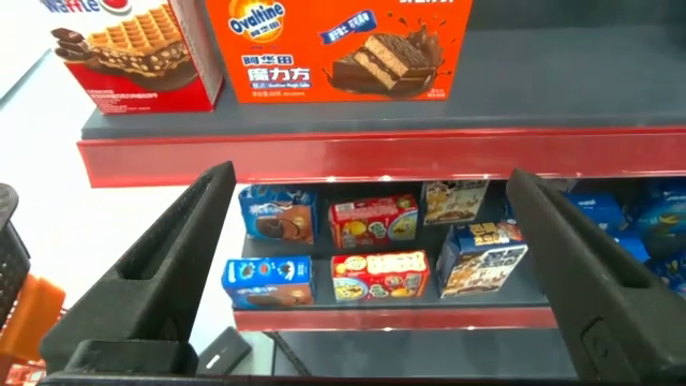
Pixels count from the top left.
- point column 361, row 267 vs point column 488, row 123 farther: point column 361, row 267
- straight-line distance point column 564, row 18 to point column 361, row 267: 380 mm
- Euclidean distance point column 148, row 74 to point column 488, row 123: 247 mm
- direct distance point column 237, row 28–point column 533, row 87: 229 mm
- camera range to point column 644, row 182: 508 mm
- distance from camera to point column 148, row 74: 246 mm
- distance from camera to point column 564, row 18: 355 mm
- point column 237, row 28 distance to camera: 229 mm
